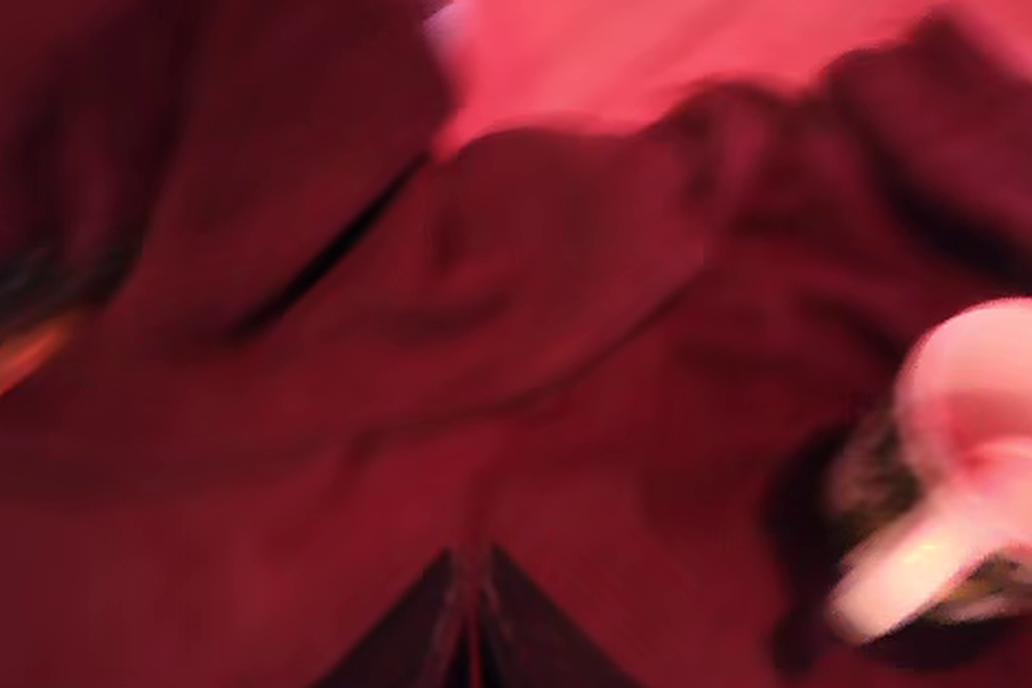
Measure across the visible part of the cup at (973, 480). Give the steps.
Actual size ≈ 9.6 cm
Edge pixels: (973, 307), (973, 621)
Size in the image = 621 - 307 = 314 px
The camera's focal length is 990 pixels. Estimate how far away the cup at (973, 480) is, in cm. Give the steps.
Depth = focal length · actual size / size in the image = 990 · 9.6 / 314 = 30.3 cm
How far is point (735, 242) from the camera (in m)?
0.39
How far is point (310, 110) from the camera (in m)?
0.31
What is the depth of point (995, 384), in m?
0.31
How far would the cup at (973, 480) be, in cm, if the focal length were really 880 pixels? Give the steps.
Depth = focal length · actual size / size in the image = 880 · 9.6 / 314 = 26.9 cm
